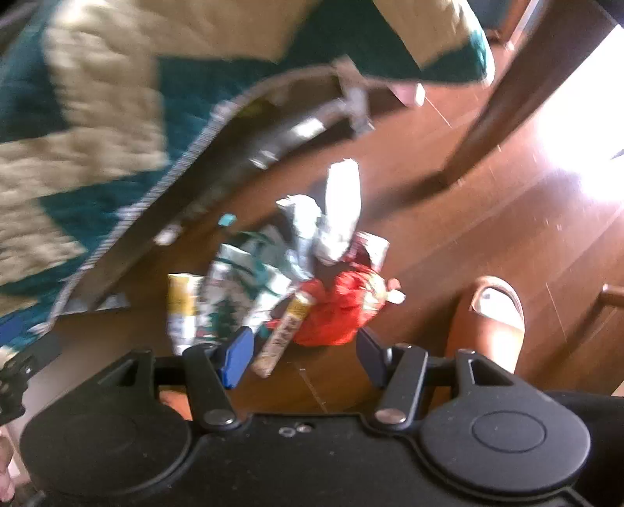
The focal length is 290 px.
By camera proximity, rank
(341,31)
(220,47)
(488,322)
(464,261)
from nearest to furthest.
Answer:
(220,47)
(341,31)
(488,322)
(464,261)

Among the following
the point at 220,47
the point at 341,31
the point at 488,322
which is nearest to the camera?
the point at 220,47

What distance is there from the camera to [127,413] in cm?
5.1

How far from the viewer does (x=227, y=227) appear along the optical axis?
46.2 centimetres

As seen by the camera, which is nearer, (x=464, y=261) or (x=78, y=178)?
(x=78, y=178)

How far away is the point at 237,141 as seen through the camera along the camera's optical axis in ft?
1.126

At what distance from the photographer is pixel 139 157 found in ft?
0.668

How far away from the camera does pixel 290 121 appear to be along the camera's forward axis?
32.9cm

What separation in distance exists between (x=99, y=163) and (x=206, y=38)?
126 mm

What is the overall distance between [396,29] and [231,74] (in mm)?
140

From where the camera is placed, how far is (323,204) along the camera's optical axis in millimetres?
420

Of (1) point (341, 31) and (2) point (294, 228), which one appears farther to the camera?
(2) point (294, 228)

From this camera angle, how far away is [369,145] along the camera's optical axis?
40.4cm

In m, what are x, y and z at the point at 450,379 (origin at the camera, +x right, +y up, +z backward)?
(0.046, -0.037, -0.080)

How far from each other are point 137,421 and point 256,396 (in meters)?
0.428

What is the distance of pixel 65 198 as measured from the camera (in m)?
0.179

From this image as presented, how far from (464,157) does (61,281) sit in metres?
0.521

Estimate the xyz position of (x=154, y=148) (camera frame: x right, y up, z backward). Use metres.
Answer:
(-0.127, 0.098, -0.207)

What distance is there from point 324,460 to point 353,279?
1.075 feet

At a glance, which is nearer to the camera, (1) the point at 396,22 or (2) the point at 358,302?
(1) the point at 396,22

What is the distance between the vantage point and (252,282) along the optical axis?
38.8cm

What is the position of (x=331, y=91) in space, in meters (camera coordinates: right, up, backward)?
(0.032, 0.213, -0.311)

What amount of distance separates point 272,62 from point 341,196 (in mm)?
214
